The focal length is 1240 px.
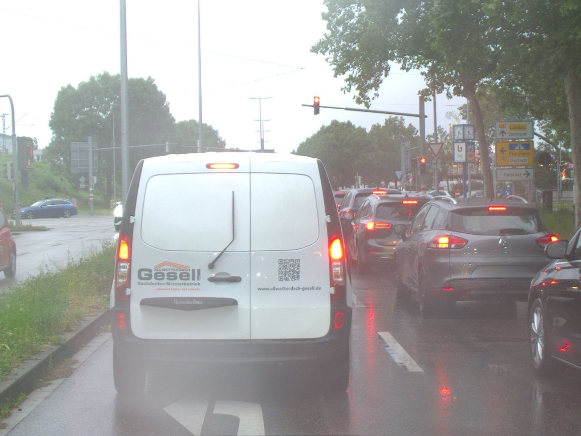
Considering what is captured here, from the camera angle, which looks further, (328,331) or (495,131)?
(495,131)

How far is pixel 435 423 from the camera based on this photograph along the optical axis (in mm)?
8296

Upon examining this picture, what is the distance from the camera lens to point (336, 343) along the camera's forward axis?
8756mm

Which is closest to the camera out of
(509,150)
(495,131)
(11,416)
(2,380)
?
(11,416)

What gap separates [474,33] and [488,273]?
2433 cm

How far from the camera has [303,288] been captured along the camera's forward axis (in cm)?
873

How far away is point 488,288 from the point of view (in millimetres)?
14521

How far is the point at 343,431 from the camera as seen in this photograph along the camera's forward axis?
28.0 ft

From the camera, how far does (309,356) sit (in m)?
8.65

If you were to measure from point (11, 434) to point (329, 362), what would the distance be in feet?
7.29

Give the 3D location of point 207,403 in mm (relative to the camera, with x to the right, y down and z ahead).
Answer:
(-586, 1291, 8737)

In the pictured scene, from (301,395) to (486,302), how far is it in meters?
7.20

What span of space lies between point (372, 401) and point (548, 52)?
28431 millimetres

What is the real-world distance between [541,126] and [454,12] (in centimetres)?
1538

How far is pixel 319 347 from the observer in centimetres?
867

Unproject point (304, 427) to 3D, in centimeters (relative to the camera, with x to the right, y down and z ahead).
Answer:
(9, 140, 838)

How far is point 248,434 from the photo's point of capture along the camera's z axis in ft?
28.0

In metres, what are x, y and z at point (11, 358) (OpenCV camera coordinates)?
(-2.22, 1.11, 9.91)

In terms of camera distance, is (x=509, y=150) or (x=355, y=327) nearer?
(x=355, y=327)

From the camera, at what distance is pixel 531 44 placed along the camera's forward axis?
119ft

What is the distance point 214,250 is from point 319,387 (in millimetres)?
1189

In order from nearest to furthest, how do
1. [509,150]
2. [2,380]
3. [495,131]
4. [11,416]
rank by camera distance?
1. [11,416]
2. [2,380]
3. [509,150]
4. [495,131]

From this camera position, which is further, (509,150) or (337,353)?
(509,150)
